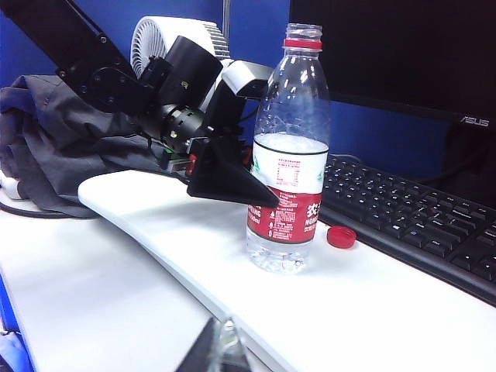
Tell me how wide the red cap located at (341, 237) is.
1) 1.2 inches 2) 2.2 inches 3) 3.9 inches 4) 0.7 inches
1
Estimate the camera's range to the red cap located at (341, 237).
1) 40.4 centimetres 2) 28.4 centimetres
1
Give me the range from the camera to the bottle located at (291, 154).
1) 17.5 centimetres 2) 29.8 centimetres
2
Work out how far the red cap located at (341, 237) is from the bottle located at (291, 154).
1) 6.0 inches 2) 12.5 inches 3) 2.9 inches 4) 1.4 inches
1
